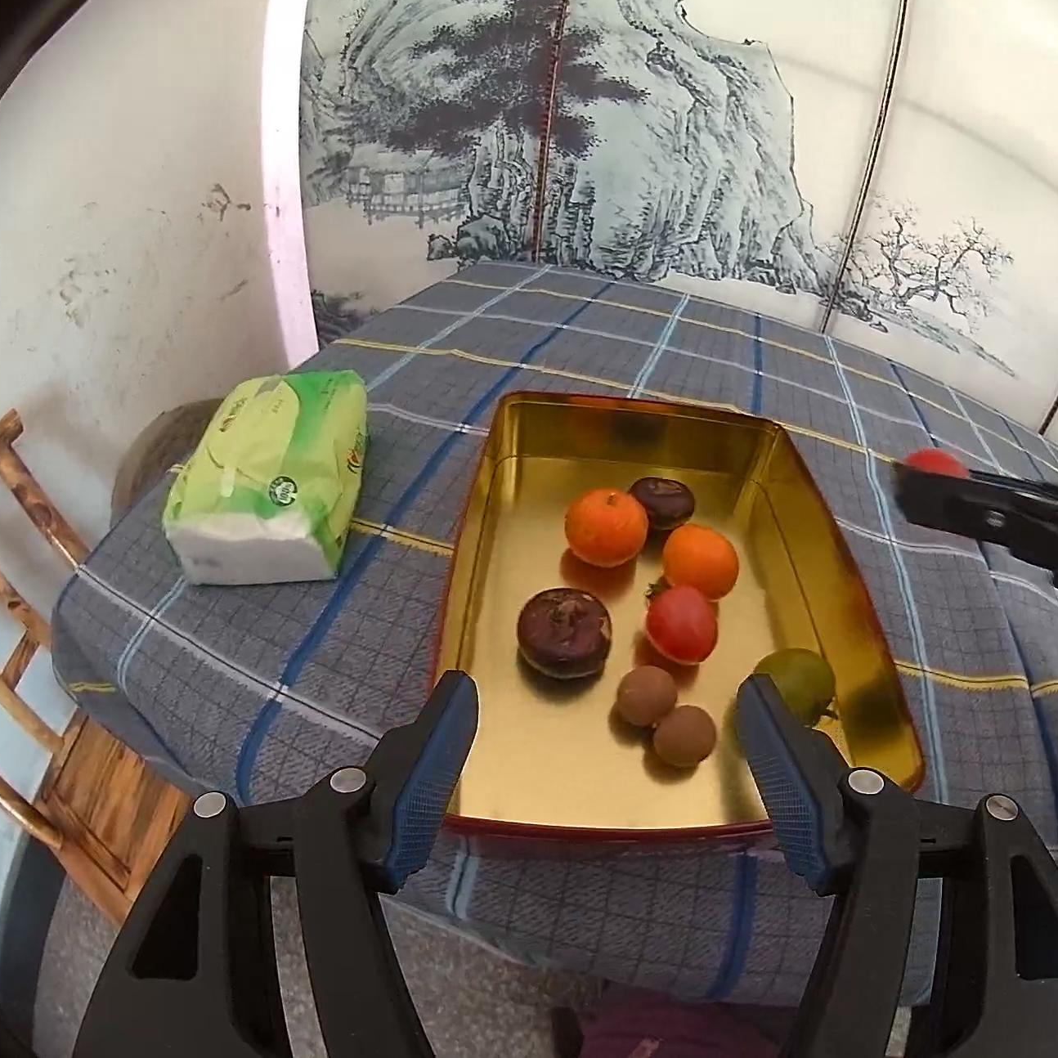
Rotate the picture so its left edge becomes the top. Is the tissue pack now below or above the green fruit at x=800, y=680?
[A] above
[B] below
[A] above
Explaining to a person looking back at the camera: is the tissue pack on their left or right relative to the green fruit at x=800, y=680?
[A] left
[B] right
[B] right
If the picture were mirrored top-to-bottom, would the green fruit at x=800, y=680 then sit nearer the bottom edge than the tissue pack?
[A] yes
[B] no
[B] no
